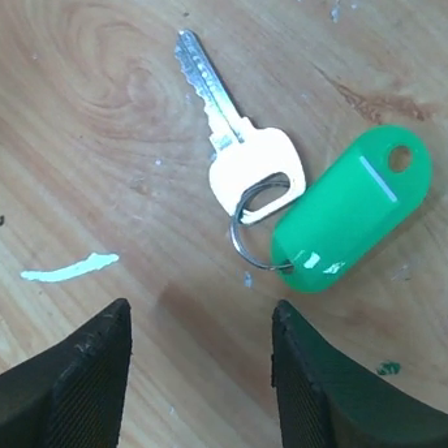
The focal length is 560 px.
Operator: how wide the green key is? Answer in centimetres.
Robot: 2 centimeters
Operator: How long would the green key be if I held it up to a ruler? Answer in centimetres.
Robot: 5 centimeters
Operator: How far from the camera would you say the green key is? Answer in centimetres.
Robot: 13 centimeters
